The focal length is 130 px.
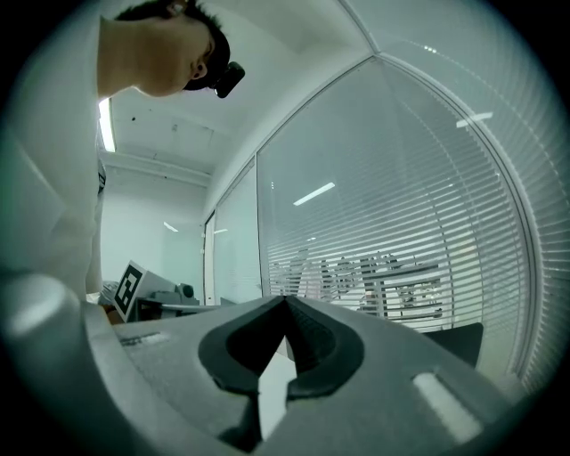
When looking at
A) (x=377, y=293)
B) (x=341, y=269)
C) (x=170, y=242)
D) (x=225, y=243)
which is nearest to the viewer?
(x=377, y=293)

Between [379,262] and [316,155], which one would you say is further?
[316,155]

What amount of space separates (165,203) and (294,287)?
2750mm

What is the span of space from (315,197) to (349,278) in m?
0.393

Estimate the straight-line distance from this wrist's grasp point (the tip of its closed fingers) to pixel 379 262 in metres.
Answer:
0.452

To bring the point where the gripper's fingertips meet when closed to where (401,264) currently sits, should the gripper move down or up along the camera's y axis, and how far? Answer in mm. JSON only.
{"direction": "down", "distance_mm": 68}

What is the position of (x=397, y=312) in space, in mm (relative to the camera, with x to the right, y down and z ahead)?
(371, 284, 324)

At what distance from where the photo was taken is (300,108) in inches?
30.27

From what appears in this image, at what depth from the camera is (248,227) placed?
1.062m

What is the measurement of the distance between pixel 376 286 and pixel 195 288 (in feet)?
8.586

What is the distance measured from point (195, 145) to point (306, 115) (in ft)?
6.689

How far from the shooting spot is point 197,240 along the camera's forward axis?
7.250 ft

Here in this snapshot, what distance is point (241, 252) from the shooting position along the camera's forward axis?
108.1 cm

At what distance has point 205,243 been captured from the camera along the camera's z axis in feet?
7.248

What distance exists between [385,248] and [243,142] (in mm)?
1676

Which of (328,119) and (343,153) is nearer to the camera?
(343,153)

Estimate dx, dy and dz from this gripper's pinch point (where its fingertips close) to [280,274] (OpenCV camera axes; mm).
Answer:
(-21, 217, 626)

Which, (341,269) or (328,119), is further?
(328,119)

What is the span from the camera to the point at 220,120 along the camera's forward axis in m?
1.505

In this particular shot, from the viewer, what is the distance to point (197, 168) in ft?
7.300

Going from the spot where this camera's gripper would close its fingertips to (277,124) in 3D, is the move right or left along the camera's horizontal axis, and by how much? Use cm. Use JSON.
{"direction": "left", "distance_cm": 6.1}

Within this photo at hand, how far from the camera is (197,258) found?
213.4 centimetres

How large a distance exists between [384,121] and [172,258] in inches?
116.83

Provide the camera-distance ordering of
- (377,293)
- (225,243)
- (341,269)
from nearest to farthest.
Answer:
1. (377,293)
2. (341,269)
3. (225,243)

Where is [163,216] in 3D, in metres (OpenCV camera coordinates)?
(-2.211, -0.182, 1.930)

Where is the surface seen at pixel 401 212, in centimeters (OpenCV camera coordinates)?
(38.8, -4.9, 37.0)

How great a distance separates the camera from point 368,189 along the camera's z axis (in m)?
0.461
